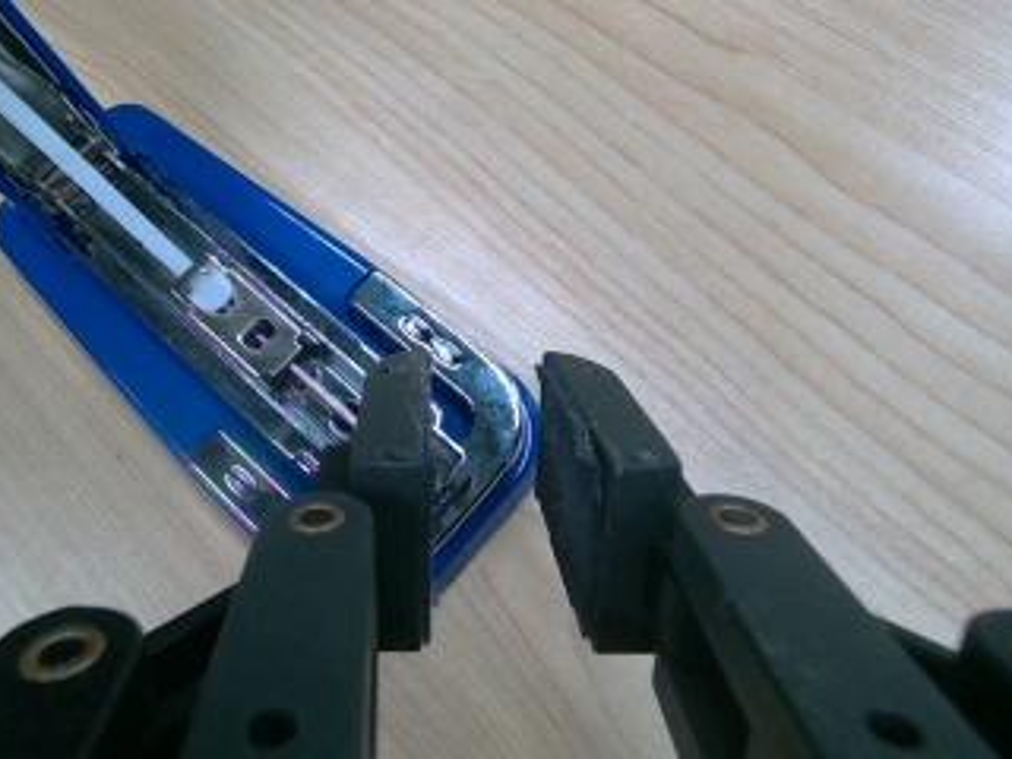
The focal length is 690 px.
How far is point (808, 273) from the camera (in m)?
0.148
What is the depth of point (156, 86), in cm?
18.3
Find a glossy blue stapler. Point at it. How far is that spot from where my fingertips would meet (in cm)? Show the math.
Where the fingertips would meet: at (486, 419), depth ≈ 11.2 cm
Glossy blue stapler: at (235, 317), depth ≈ 13.6 cm
Ahead = object depth - fingertip depth = 13.6 - 11.2 = 2.4 cm
Right of the fingertips ≈ -4.8 cm
Down from the fingertips ≈ -1.9 cm
Total distance = sqrt(ahead^2 + right^2 + down^2) = sqrt(2.4^2 + (-4.8)^2 + (-1.9)^2) = 5.7 cm
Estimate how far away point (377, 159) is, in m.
0.169
